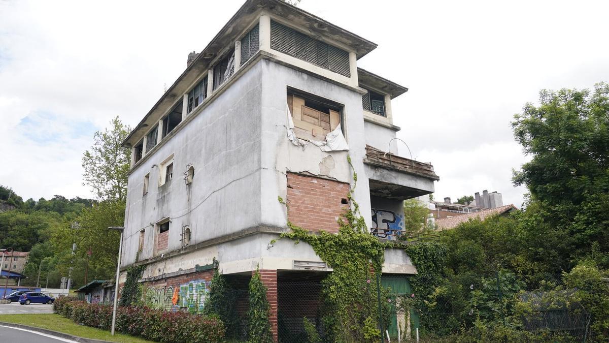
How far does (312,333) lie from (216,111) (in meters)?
10.2

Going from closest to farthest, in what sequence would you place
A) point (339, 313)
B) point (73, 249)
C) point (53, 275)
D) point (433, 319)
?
point (339, 313) → point (433, 319) → point (73, 249) → point (53, 275)

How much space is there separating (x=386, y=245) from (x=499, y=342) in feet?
20.3

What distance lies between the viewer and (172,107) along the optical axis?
23.9 meters

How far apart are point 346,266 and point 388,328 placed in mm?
2550

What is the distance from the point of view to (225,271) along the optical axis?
14945 mm

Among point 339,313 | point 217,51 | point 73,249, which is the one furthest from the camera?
point 73,249

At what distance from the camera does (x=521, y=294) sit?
11719 mm

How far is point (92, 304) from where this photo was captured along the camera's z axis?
20.9 metres

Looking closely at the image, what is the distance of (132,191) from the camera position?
27.4 meters

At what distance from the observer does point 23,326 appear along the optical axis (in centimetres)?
1861

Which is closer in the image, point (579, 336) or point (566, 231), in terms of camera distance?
point (579, 336)

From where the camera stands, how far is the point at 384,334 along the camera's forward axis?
46.1ft

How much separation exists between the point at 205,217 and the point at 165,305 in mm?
4941

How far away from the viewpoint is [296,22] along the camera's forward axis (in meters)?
17.2

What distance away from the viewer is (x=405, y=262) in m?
16.8

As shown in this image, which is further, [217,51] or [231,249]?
[217,51]

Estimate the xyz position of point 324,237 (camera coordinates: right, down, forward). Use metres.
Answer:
(0.71, 2.33, 14.80)

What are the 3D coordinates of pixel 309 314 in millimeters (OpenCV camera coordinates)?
(180, 5332, 15570)

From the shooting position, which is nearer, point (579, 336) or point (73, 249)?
point (579, 336)

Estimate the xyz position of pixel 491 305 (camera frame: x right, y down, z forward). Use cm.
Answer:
(530, 381, 1183)

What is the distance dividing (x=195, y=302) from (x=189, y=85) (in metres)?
11.3

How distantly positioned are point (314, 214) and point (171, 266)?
26.5ft
